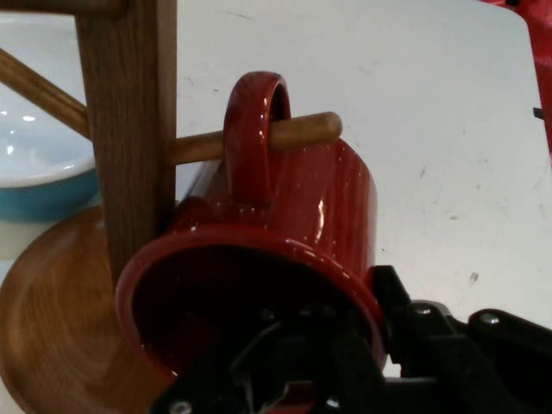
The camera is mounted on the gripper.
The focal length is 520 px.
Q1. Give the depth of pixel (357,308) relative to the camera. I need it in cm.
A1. 14.8 cm

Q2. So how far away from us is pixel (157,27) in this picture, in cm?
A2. 13.6 cm

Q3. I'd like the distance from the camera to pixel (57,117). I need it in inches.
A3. 6.9 in

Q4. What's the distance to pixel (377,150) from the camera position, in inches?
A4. 16.6 in

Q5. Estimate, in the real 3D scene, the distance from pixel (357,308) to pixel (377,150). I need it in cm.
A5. 28.9 cm

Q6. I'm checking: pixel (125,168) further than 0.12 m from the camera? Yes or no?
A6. yes

